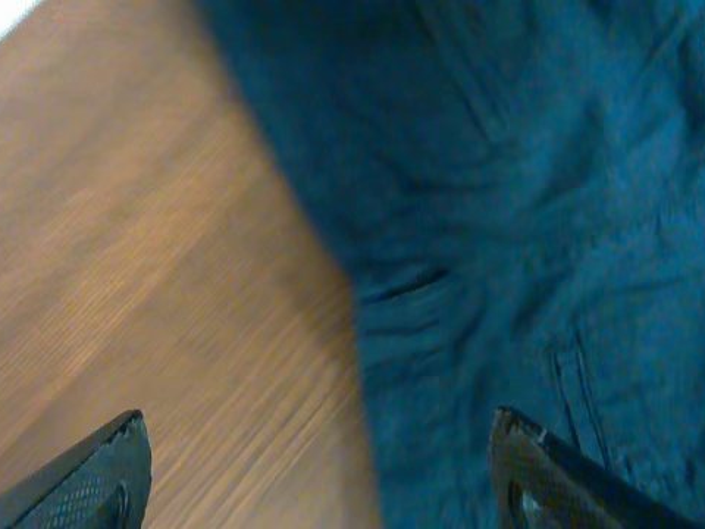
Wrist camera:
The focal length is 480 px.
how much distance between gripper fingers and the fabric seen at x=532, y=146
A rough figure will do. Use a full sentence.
Distance from the claw tips to the fabric seen at x=532, y=146 is estimated at 0.20 m.
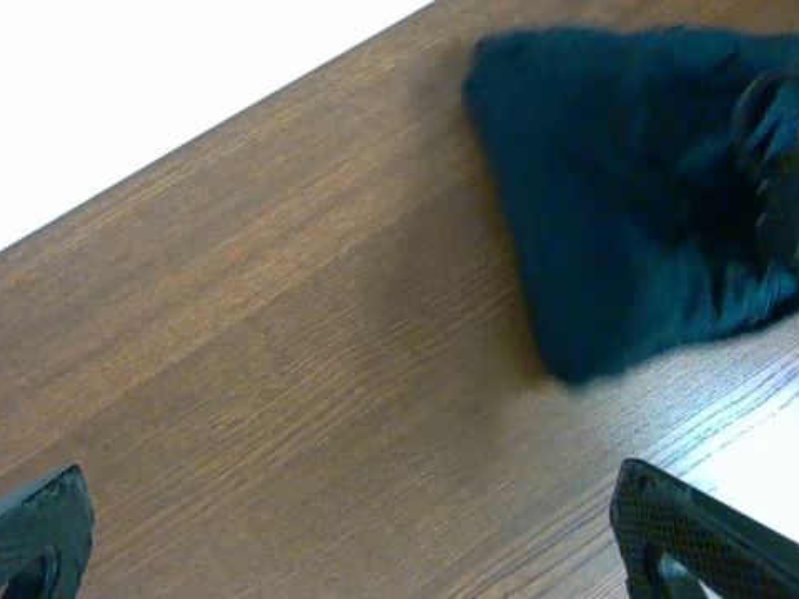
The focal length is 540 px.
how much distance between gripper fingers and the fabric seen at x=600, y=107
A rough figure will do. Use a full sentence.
Distance from the claw tips to the fabric seen at x=600, y=107 is estimated at 0.41 m.
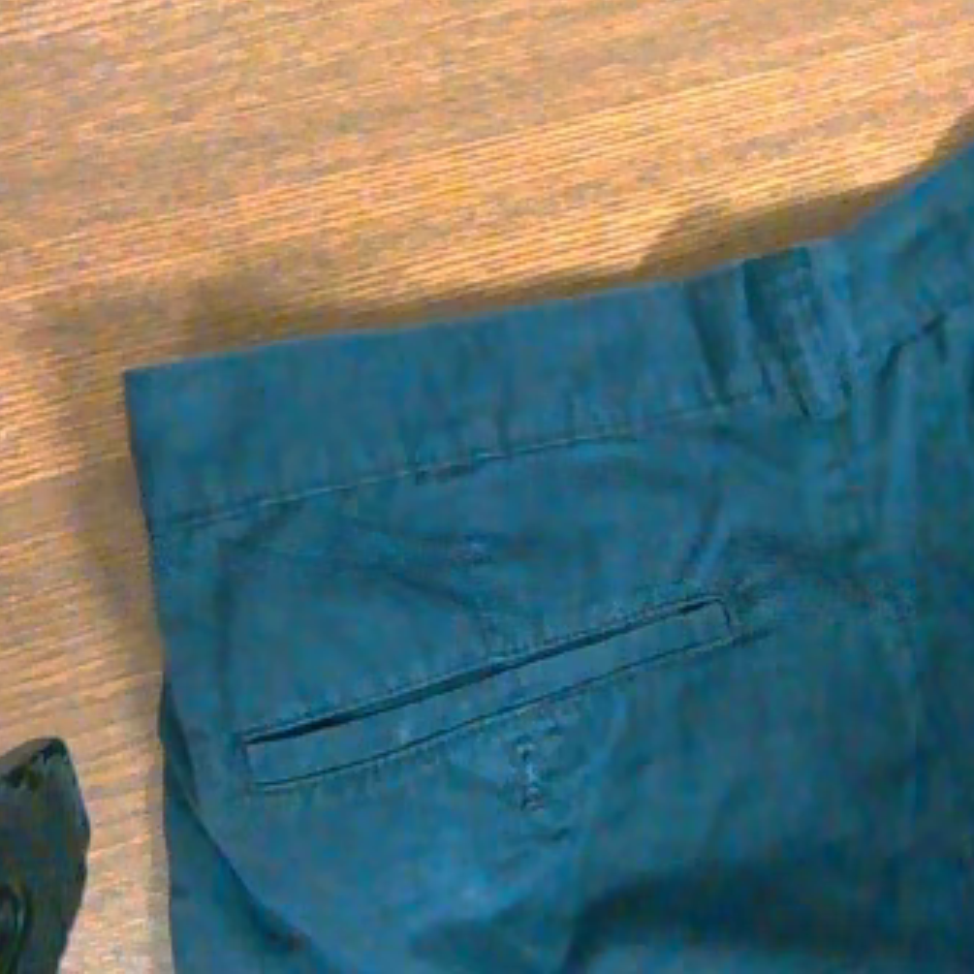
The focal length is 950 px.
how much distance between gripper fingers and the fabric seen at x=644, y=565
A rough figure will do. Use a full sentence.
Distance from the claw tips to the fabric seen at x=644, y=565 is estimated at 0.19 m.
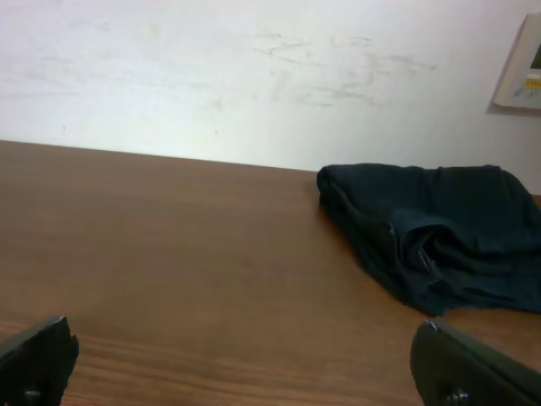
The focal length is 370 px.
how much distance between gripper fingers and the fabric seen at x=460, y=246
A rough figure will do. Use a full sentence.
Distance from the claw tips to the fabric seen at x=460, y=246 is estimated at 0.36 m.
